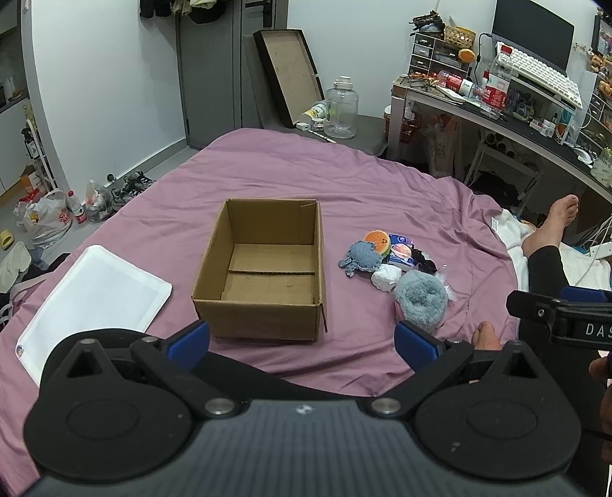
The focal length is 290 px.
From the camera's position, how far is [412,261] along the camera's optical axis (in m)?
0.48

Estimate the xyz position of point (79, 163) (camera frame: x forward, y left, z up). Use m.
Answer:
(1.076, 1.155, 0.470)

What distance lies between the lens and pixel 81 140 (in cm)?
103.1

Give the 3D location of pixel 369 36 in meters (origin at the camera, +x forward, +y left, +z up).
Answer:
(0.911, -0.278, 0.914)

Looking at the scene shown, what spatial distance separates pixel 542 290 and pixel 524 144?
0.42 m

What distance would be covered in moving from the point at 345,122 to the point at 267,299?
734mm

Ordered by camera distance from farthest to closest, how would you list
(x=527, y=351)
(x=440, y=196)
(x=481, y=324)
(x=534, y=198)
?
(x=534, y=198) > (x=440, y=196) > (x=481, y=324) > (x=527, y=351)

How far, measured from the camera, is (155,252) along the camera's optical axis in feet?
1.60

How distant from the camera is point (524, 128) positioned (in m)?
0.62

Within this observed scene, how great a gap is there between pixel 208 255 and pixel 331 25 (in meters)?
1.18

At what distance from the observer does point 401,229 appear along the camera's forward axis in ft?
1.83

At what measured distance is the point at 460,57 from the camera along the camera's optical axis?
2.251 feet

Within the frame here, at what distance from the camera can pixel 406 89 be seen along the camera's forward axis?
2.080 ft

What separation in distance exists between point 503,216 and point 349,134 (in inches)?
23.07

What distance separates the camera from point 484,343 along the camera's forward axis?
344 millimetres

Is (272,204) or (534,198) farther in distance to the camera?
(534,198)

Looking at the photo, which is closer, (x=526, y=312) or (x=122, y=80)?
(x=526, y=312)

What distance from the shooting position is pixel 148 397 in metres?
0.06

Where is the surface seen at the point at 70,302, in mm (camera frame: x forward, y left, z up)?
(388, 429, -88)

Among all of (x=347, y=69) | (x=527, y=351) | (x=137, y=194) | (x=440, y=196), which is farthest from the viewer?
(x=137, y=194)

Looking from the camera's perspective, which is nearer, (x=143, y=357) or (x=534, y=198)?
(x=143, y=357)

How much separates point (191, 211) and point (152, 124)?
1.30 meters

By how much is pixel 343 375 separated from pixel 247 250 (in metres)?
0.26
